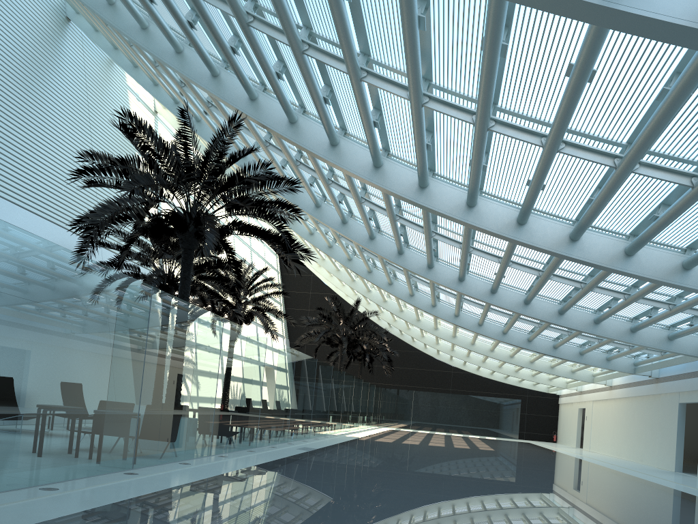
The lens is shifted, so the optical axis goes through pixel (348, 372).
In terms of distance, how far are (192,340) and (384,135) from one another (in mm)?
4951

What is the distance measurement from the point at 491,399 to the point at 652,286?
92.4 ft

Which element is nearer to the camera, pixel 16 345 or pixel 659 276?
pixel 16 345

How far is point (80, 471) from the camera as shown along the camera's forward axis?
7.25 metres

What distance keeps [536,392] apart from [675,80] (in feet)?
117

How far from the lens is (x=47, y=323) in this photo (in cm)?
644

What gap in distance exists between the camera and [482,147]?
841cm

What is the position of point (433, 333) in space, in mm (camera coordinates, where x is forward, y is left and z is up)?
(28945, -4100, 1917)

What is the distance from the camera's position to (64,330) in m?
6.73

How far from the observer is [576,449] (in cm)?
3173

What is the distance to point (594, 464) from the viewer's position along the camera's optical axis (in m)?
20.5

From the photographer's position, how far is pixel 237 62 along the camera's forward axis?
10468 mm

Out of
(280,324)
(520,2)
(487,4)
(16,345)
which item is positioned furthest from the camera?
(280,324)

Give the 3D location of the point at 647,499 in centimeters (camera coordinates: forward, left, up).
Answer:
(1107, -555, -235)

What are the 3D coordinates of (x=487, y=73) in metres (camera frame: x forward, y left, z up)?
(6.59, -1.54, 3.32)

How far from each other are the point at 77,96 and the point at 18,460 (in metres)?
17.5

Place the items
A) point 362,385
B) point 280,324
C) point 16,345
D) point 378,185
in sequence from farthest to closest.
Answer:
1. point 280,324
2. point 362,385
3. point 378,185
4. point 16,345

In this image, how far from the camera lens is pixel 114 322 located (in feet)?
25.3

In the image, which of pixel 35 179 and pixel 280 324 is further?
pixel 280 324

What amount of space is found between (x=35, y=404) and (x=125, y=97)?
804 inches

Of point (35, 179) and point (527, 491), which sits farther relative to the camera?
point (35, 179)

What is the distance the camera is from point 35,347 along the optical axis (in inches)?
248

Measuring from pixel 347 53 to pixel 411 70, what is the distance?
96 centimetres
